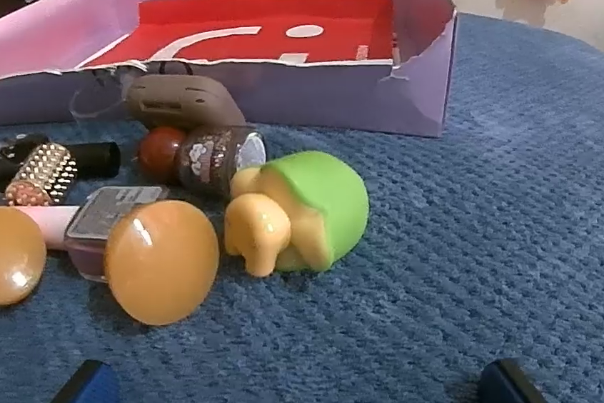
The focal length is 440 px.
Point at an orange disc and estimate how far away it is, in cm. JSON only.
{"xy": [162, 253], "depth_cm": 12.0}
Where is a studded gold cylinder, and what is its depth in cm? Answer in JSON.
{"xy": [43, 178], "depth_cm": 16.2}
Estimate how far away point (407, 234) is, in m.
0.16
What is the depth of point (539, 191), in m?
0.18
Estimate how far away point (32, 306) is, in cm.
13.3
